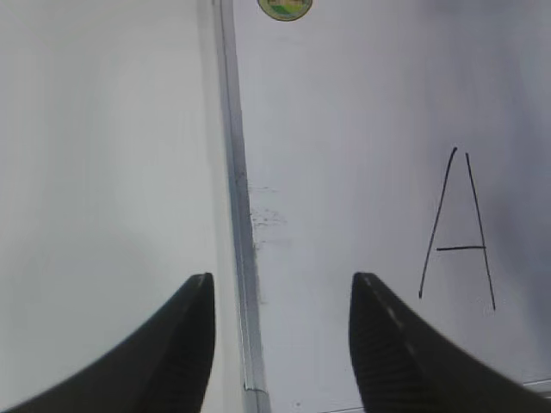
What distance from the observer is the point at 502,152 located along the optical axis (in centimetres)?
41.6

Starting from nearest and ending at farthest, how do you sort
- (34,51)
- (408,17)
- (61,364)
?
(61,364), (34,51), (408,17)

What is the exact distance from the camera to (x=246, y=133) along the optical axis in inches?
15.36

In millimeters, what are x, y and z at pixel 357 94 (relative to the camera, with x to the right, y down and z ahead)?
(79, -94, 407)

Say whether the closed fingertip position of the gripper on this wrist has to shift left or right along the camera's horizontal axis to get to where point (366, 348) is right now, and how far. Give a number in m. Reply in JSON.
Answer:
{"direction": "right", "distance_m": 0.020}

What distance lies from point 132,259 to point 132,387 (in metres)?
0.32

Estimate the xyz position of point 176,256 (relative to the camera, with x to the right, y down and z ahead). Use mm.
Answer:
(-88, 57, 374)

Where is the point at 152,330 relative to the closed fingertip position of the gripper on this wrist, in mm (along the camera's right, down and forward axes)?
(-27, -4, -34)

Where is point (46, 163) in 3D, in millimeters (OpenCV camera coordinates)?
(-199, -25, 371)

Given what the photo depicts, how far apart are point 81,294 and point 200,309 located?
30.6 centimetres

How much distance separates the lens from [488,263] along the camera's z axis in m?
0.40

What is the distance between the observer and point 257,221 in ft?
1.25

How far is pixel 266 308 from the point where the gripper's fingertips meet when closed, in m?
0.26

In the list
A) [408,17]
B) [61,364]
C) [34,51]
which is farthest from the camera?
[408,17]

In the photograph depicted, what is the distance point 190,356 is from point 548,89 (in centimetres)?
46.9

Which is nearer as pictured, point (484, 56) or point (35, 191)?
point (35, 191)

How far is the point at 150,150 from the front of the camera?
383mm

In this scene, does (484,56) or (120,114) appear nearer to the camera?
(120,114)

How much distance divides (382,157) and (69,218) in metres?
0.29

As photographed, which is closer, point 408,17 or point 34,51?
point 34,51

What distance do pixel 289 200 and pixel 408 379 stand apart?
31.3cm

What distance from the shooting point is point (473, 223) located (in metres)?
0.40

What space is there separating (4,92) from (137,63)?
116mm

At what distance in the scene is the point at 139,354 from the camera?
0.08 metres

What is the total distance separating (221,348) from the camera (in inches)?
14.47

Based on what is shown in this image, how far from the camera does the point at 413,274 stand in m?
0.39

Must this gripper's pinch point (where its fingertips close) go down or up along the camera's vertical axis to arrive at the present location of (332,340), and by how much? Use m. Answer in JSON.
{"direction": "down", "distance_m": 0.099}
